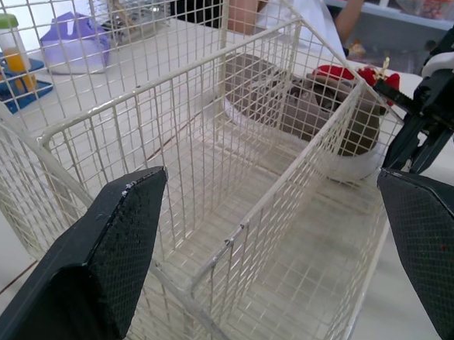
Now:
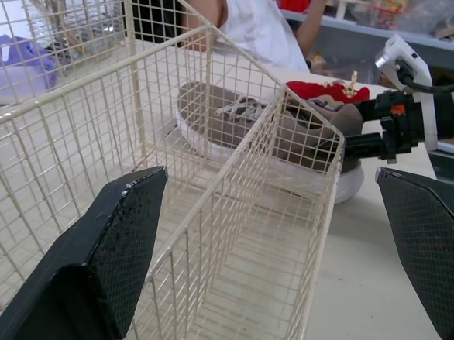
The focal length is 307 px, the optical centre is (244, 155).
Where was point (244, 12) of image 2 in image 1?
out of view
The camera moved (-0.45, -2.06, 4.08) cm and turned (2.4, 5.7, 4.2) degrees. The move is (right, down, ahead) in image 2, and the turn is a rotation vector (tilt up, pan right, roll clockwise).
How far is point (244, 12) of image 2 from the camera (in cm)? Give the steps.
Same point in image 1: out of view, so can't triangulate
Estimated depth ≈ 97.6 cm
